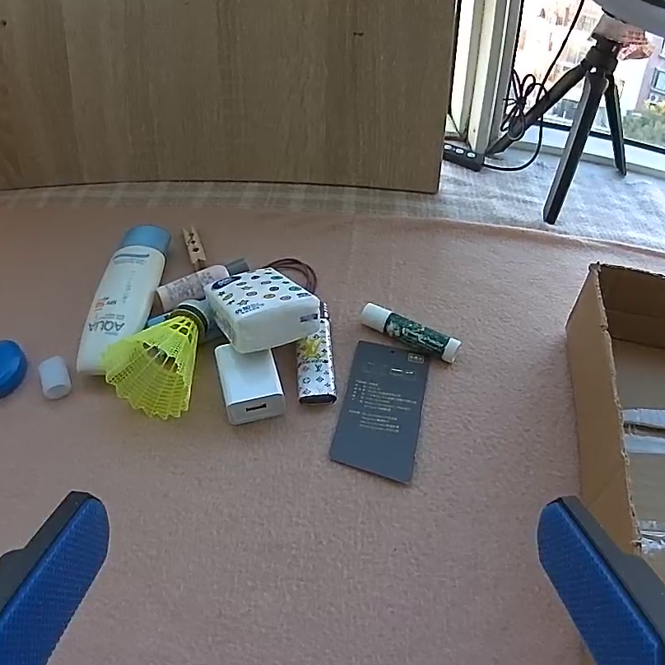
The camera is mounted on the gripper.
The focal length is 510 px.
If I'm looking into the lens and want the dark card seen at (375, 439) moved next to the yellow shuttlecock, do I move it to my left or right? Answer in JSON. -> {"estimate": "right"}
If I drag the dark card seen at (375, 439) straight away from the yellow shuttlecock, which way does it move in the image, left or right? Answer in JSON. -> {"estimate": "right"}
